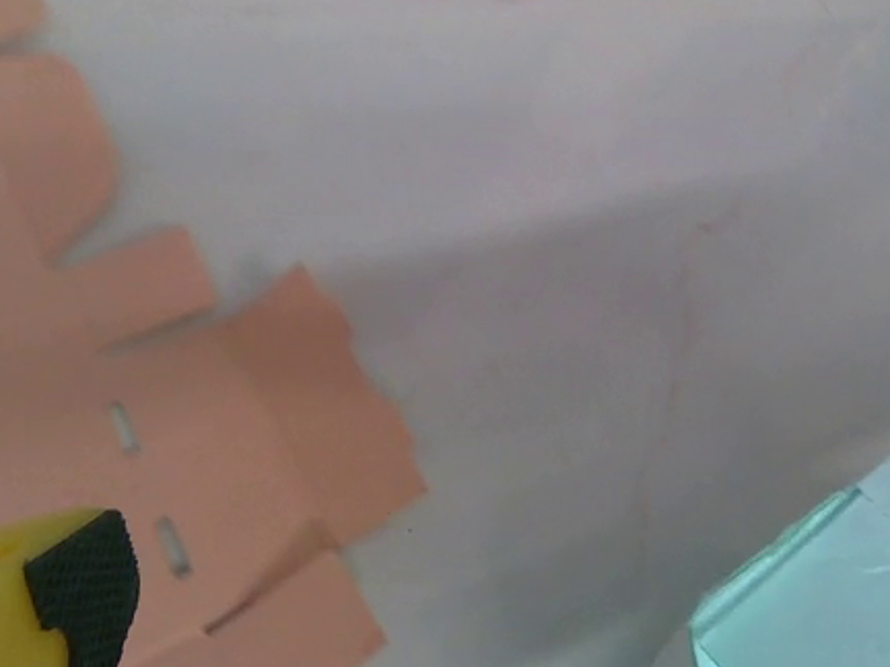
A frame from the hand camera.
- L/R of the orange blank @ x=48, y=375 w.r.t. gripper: left
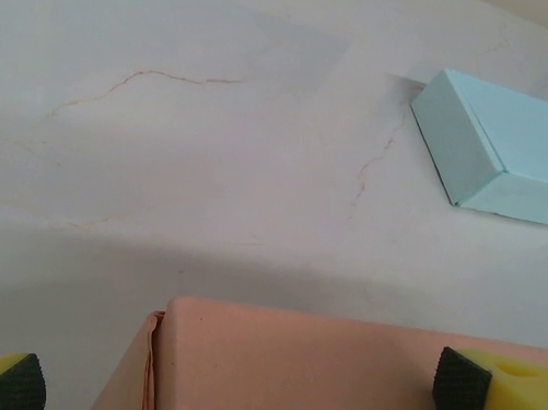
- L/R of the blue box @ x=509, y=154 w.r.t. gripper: right
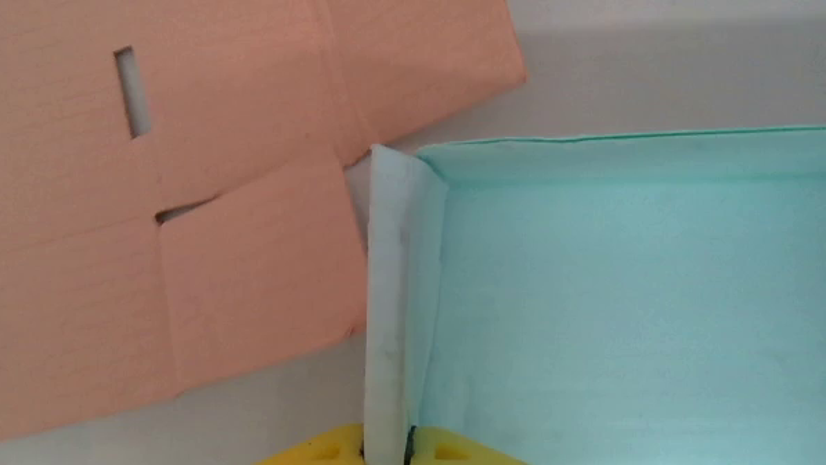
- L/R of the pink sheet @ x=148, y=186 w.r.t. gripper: left
